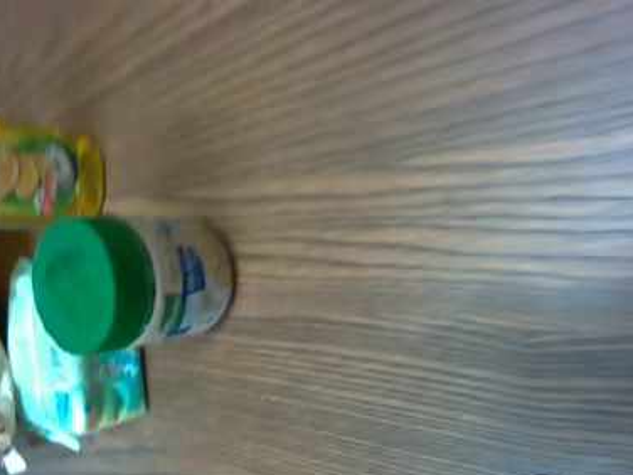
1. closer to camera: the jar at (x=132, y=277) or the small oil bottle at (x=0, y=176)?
The jar
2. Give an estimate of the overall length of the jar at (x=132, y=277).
10.0 centimeters
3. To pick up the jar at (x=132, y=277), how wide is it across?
5.9 centimeters
